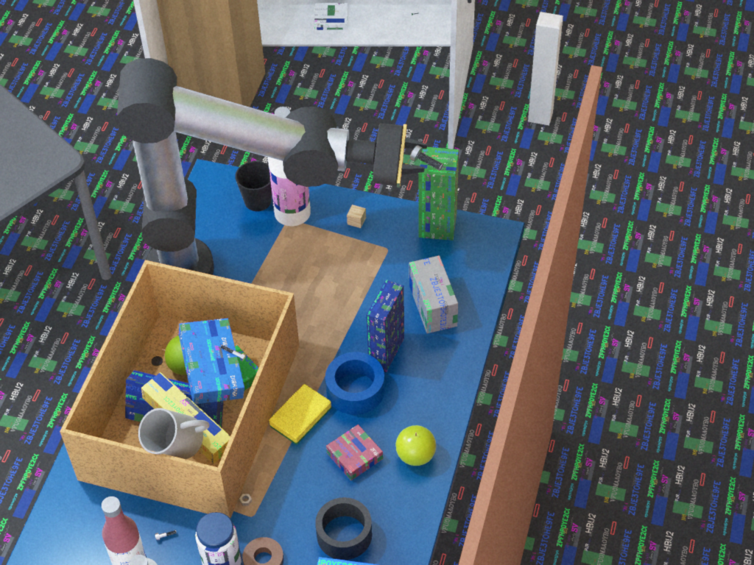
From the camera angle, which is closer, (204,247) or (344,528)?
(344,528)

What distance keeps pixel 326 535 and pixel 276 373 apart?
0.341m

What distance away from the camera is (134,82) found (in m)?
2.579

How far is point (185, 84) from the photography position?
4315 mm

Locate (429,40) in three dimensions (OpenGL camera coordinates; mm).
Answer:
(163, 751, -4555)

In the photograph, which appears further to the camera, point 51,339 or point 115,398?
point 51,339

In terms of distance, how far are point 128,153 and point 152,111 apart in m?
1.772

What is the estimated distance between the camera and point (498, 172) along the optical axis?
4224 mm

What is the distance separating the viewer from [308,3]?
4662mm

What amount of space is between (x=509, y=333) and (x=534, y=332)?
151.7 centimetres

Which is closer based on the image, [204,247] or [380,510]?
[380,510]

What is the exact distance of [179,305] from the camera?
9.475 ft

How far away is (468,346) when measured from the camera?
113.36 inches

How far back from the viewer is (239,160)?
14.021ft

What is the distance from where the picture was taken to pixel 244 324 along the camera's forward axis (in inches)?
113.07

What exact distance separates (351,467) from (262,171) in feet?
2.395

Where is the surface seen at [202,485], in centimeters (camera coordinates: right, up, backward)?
(-30.8, -35.8, -258.3)

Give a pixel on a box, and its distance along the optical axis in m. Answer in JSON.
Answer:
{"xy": [438, 195], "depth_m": 2.936}
